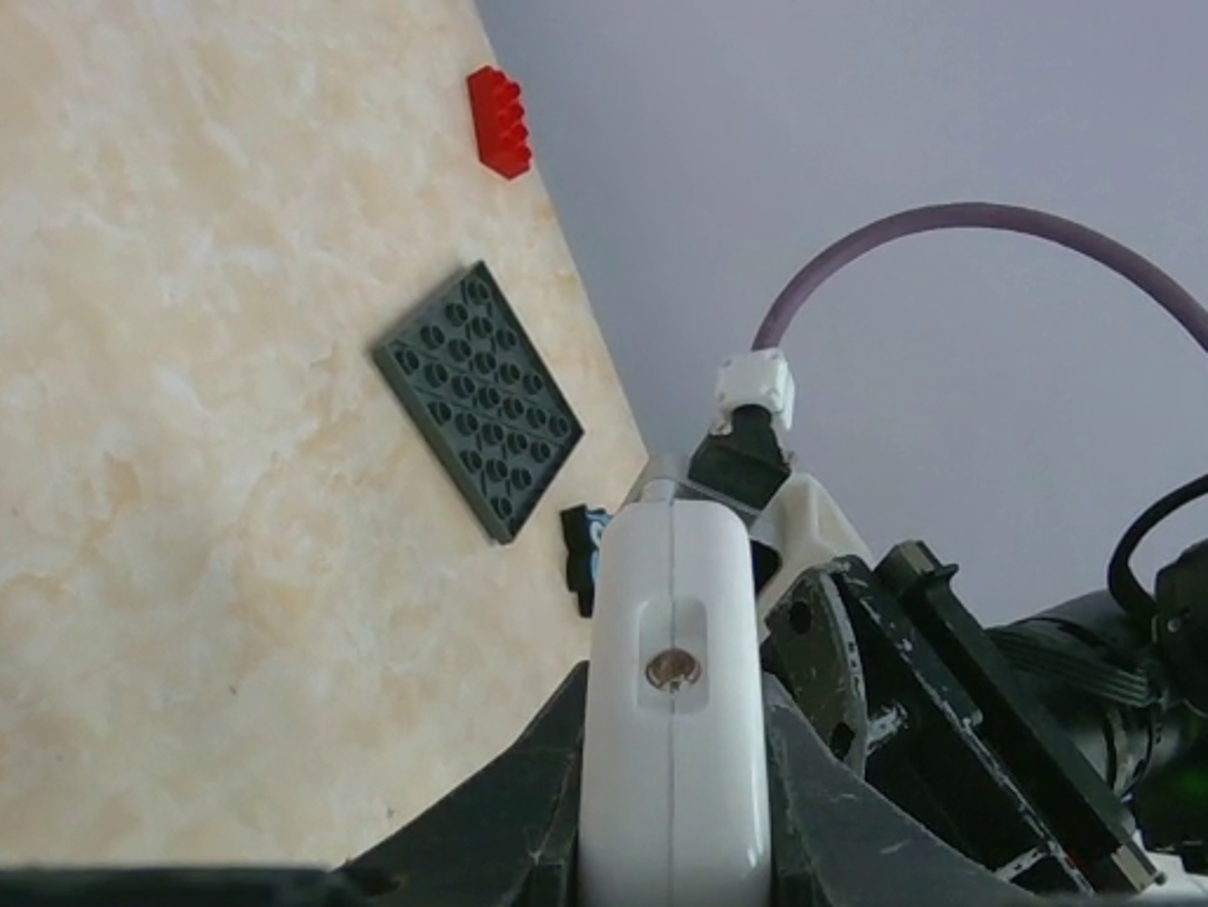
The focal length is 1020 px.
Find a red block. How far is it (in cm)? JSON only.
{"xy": [494, 92], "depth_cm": 66.9}
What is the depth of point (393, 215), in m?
0.57
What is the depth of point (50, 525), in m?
0.36
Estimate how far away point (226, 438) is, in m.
0.43
